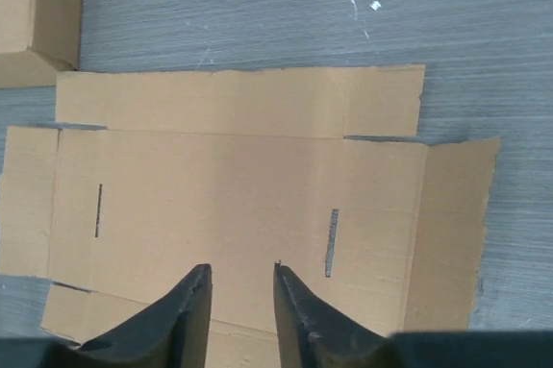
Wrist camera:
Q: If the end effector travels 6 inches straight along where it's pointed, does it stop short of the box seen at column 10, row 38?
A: Yes
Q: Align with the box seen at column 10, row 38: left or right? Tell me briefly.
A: From what I can see, left.
